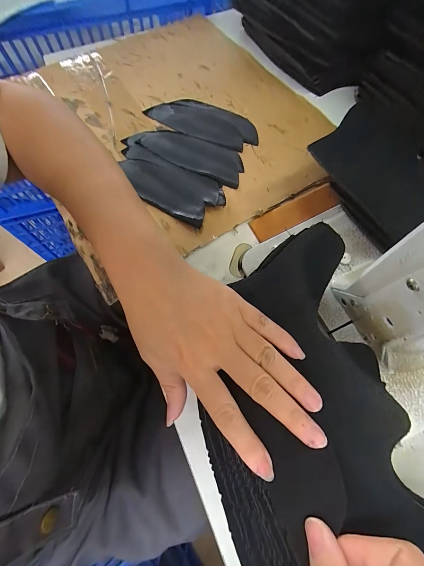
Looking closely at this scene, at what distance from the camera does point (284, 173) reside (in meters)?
0.314

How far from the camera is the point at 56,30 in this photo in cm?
42.6

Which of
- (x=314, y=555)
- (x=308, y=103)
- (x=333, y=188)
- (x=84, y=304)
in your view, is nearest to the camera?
(x=314, y=555)

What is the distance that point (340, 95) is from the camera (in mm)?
377

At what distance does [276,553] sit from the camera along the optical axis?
0.167m

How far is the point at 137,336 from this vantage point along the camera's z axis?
18.5 cm

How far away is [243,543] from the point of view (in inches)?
7.41

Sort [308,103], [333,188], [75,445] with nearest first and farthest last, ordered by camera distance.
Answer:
[333,188] < [75,445] < [308,103]

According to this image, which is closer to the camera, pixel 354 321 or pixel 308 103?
pixel 354 321

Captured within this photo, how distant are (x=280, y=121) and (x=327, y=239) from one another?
22.4 centimetres

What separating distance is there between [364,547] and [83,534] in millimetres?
322

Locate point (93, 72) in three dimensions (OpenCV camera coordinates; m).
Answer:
(-0.168, -0.298, 0.372)

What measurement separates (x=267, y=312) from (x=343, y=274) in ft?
0.345

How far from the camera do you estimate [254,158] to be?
32.3cm

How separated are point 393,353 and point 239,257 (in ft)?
0.526

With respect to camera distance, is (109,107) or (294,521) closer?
(294,521)

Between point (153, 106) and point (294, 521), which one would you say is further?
point (153, 106)

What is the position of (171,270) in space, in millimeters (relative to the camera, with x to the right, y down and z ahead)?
(-27, -8, 177)

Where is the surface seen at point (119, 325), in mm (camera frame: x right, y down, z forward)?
(-156, 72, 445)

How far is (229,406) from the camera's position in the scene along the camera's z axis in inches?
6.40

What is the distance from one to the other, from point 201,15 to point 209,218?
0.395 meters

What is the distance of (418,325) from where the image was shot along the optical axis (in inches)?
6.14

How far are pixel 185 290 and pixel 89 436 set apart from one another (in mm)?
296
